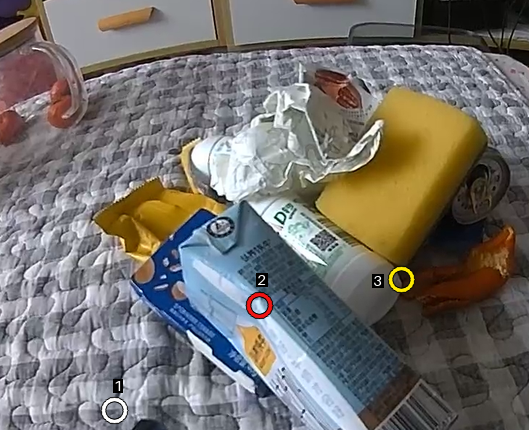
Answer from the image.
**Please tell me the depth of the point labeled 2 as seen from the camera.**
It's roughly 151 mm from the lens.

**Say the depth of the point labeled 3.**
227 mm or so.

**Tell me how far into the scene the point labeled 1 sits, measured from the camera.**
That's 203 mm.

